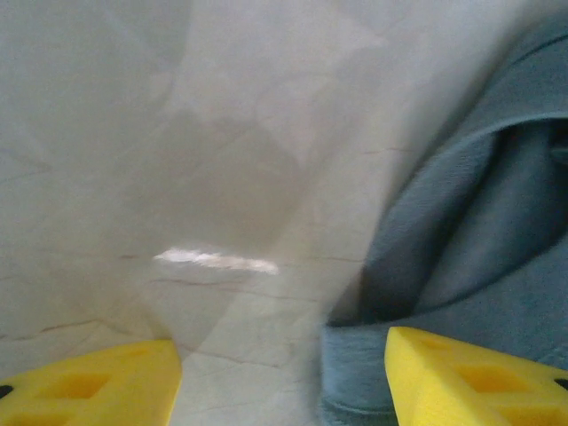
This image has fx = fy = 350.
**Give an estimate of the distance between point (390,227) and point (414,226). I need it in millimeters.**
Approx. 7 millimeters

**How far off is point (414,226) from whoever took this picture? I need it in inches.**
Approx. 3.8 inches

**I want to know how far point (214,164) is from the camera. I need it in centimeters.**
Approx. 6.9 centimeters

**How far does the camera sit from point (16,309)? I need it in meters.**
Approx. 0.065 meters

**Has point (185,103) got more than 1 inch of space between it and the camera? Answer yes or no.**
Yes

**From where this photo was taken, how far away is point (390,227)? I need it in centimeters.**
Approx. 9.5 centimeters

